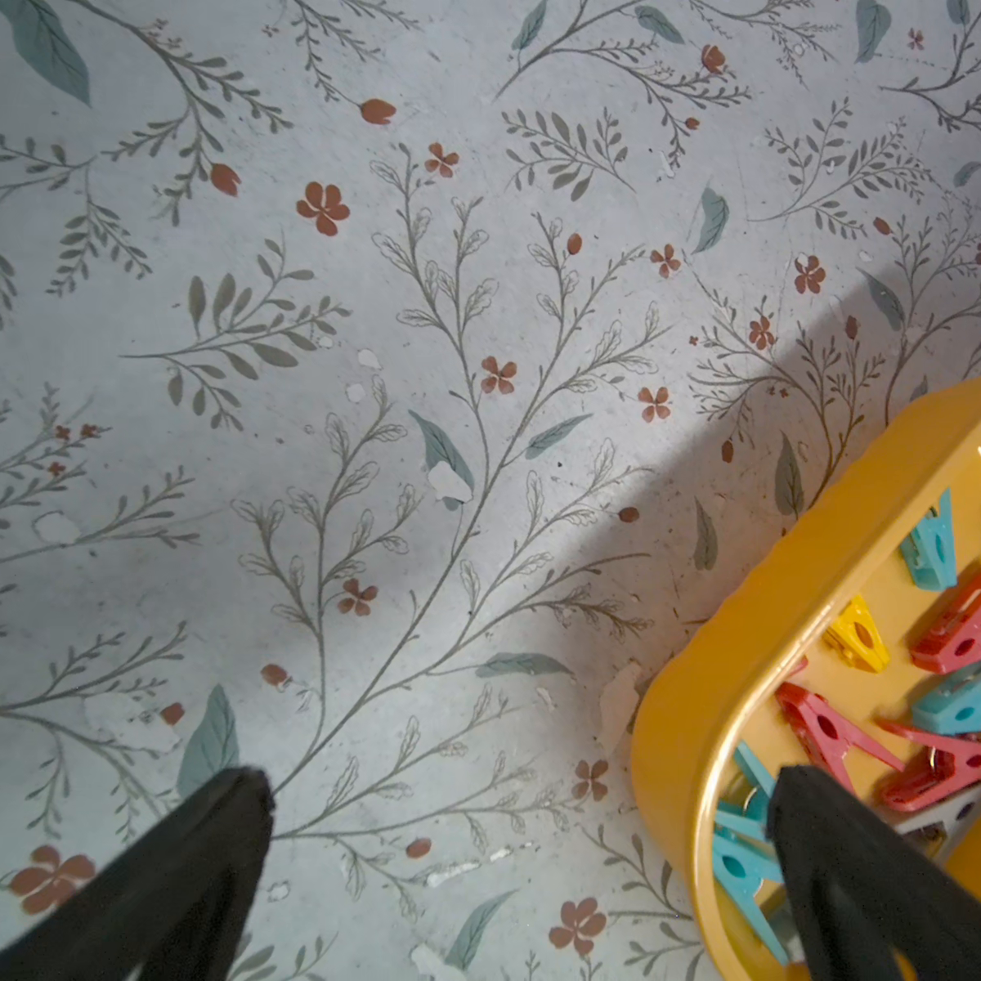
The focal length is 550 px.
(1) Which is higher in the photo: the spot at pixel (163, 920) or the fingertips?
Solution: the fingertips
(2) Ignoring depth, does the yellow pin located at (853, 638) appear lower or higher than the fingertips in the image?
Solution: higher
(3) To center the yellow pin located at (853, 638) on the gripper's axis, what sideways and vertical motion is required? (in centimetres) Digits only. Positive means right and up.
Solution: (12.0, -5.9)
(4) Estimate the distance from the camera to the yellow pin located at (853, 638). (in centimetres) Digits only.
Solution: 21.4
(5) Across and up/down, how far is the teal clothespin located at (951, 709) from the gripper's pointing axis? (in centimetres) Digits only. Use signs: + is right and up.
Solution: (16.4, -8.9)
